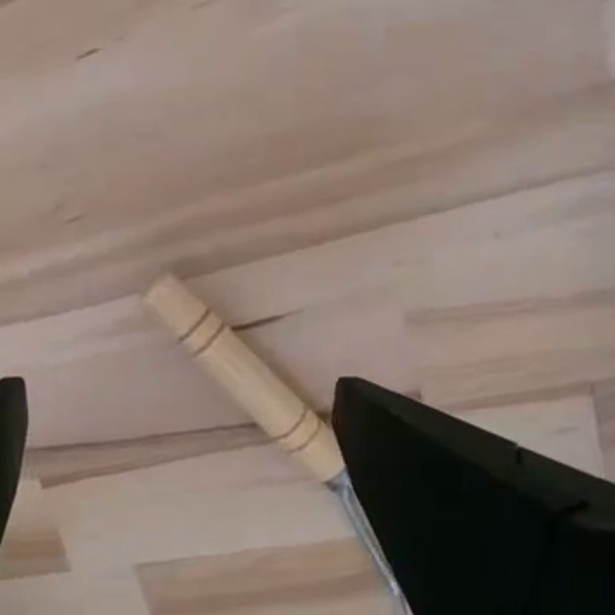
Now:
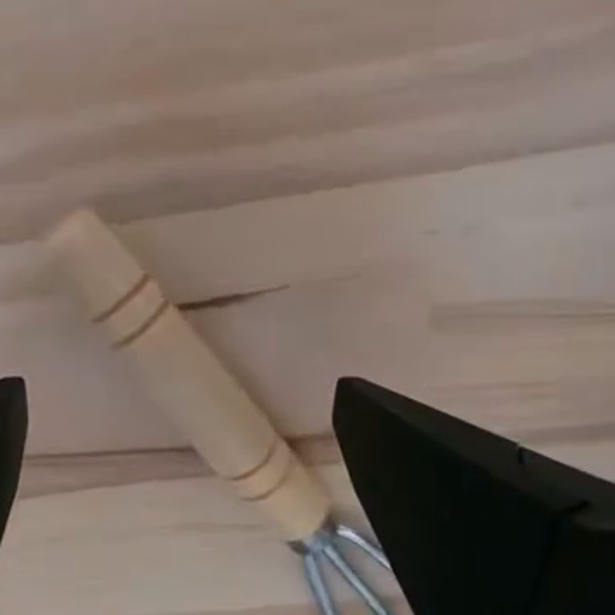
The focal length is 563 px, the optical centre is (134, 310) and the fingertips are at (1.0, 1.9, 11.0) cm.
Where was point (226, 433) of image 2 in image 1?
[269, 407]
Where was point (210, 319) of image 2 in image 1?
[255, 334]
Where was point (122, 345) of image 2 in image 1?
[195, 356]
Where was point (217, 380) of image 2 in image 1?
[261, 373]
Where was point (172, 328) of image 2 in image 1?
[228, 342]
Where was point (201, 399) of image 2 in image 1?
[251, 385]
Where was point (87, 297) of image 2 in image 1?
[171, 327]
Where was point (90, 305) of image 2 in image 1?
[174, 332]
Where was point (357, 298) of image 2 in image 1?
[354, 311]
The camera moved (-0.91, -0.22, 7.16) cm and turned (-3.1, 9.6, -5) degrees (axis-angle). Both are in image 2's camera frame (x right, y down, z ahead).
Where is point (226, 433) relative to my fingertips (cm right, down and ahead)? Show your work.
Match in image 1: (269, 407)
Lens distortion: small
Corrected for the turn = (269, 407) rotated by (3.1, -9.6, 5) degrees = (164, 381)
Disparity in x = 164 - 226 = -62 px
Pixels from centre = 164 - 134 = 30 px
Depth = (focal length * move right - pixels from centre * move ahead) / disparity = (563 * (-0.91) - 30 * 7.16) / (-62) = (-512.33 - 214.8) / (-62) = -727.13 / (-62) = 11.7 cm
Right of the camera = (x - centre x) * depth / focal length = (226 - 134) * 11.7 / 563 = 1.9 cm
Down from the camera = (y - centre y) * depth / focal length = (433 - 310) * 11.7 / 563 = 2.6 cm
From the fingertips = (right, down, depth) - fingertips = (1.9, 2.6, 11.7) - (1.0, 1.9, 11.0) = (0.9, 0.7, 0.7) cm
Would closing now pinch that exact spot? yes
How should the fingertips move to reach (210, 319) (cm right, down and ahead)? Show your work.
Match in image 1: (255, 334)
Lens distortion: small
Corrected for the turn = (255, 334) rotated by (3.1, -9.6, 5) degrees = (158, 309)
Disparity in x = 158 - 210 = -52 px
Pixels from centre = 158 - 134 = 24 px
Depth = (focal length * move right - pixels from centre * move ahead) / disparity = (563 * (-0.91) - 24 * 7.16) / (-52) = (-512.33 - 171.84) / (-52) = -684.17 / (-52) = 13.2 cm
Right of the camera = (x - centre x) * depth / focal length = (210 - 134) * 13.2 / 563 = 1.8 cm
Down from the camera = (y - centre y) * depth / focal length = (319 - 310) * 13.2 / 563 = 0.2 cm
From the fingertips = (right, down, depth) - fingertips = (1.8, 0.2, 13.2) - (1.0, 1.9, 11.0) = (0.8, -1.7, 2.2) cm
Would closing now pinch that exact spot? no
